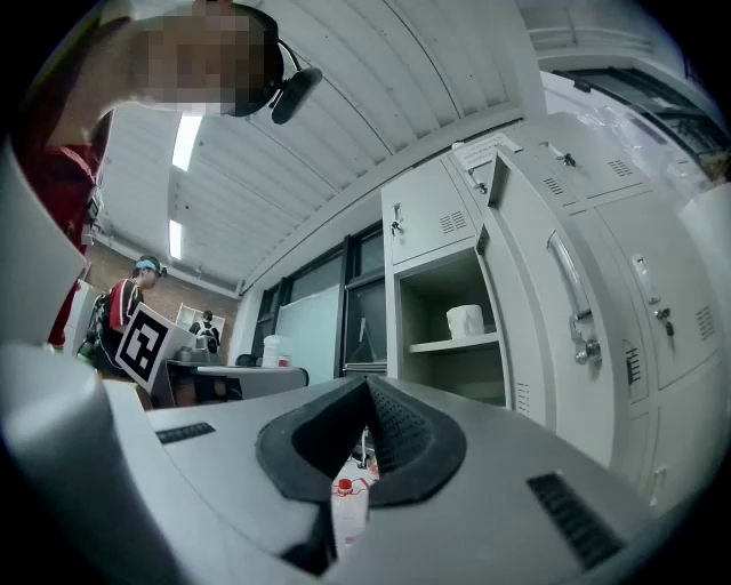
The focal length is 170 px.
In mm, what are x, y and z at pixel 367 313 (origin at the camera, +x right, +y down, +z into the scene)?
(-3, 236, 1711)

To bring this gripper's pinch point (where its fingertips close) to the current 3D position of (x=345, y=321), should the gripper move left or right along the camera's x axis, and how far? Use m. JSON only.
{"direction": "left", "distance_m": 0.204}

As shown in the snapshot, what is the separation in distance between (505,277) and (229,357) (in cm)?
479.7

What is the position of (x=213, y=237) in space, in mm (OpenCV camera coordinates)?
(-2679, -920, 2328)

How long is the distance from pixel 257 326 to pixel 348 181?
3.254 meters

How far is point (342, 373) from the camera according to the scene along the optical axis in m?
1.422

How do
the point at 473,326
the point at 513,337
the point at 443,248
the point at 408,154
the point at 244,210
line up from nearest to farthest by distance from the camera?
1. the point at 513,337
2. the point at 473,326
3. the point at 443,248
4. the point at 408,154
5. the point at 244,210

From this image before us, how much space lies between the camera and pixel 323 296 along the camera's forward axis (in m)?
2.108

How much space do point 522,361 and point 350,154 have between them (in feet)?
6.502

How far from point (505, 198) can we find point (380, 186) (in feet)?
5.193

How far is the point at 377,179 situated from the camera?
61.00 inches

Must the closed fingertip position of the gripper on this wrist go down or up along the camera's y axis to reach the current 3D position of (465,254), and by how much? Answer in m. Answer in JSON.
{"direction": "up", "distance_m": 0.147}

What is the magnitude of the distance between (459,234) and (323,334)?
68.50 inches

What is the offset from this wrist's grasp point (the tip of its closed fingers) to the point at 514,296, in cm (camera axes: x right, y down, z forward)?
(25.2, -4.2, 12.9)

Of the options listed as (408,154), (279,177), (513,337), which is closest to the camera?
(513,337)

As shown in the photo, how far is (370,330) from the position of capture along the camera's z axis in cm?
162.9

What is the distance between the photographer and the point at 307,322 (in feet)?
7.038

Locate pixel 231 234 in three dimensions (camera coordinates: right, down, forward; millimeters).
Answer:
(-2254, -916, 2347)

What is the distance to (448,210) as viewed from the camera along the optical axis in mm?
471

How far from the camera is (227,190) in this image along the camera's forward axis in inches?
64.12

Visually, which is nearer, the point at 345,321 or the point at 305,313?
the point at 345,321

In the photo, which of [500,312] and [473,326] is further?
[473,326]

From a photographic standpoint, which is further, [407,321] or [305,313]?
[305,313]

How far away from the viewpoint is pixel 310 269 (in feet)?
8.816

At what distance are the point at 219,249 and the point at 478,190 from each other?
3871 millimetres

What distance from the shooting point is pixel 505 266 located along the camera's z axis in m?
0.247

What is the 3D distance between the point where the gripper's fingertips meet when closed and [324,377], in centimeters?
179.3
